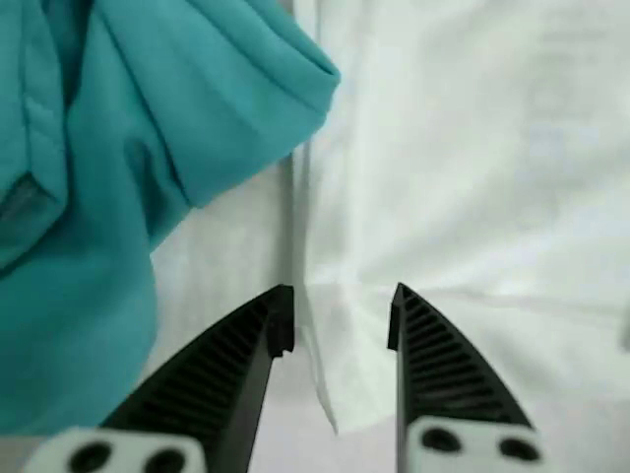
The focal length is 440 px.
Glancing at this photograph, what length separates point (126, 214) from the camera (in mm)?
113

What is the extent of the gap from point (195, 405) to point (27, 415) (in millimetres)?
82

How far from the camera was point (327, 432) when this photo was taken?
18.1 cm

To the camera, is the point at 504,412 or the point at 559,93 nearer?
the point at 504,412

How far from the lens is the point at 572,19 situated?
132mm

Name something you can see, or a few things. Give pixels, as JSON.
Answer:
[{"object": "white fabric shirt", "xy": [464, 148]}]

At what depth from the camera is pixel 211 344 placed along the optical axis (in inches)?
3.98

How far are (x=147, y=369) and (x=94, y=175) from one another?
0.093m

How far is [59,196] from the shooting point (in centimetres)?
10.9

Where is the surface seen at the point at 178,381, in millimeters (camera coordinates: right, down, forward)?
(-27, 29, 90)

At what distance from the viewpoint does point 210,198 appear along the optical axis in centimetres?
12.5

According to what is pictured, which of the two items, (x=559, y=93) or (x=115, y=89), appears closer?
(x=115, y=89)

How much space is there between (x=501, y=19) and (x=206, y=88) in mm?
91

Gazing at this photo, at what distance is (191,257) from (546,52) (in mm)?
132

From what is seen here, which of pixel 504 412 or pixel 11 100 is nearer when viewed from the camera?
pixel 504 412

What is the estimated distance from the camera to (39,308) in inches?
4.78

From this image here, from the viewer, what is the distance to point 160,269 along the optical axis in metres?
0.159

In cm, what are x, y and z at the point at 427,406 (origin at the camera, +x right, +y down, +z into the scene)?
(2.1, 3.1, 8.3)
